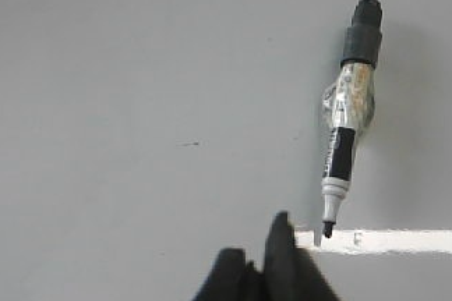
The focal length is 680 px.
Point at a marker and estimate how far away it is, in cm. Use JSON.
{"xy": [350, 95], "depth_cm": 37.1}
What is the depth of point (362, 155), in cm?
38.8
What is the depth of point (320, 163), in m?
0.386
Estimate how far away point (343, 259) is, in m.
0.375
